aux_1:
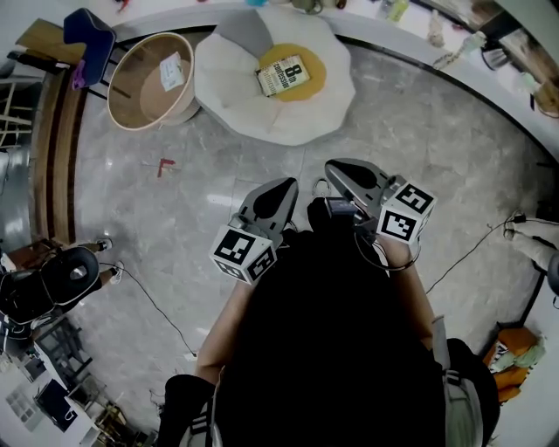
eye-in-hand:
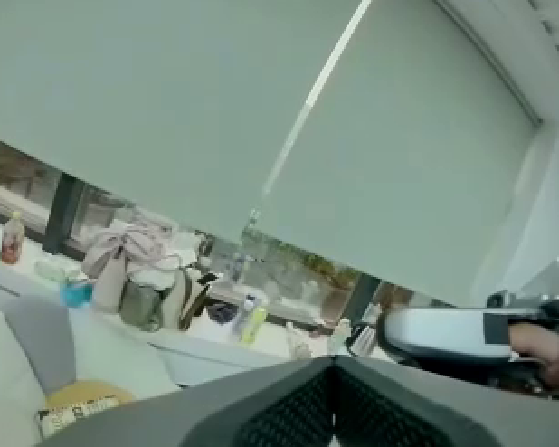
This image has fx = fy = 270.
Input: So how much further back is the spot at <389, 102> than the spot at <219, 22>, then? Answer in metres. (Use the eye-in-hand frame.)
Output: around 0.25 m
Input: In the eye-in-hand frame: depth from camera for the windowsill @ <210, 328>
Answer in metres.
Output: around 1.20 m
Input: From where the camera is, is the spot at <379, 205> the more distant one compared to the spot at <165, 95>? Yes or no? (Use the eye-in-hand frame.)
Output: yes
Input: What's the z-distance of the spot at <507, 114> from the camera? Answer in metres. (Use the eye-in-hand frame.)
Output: around 1.50 m
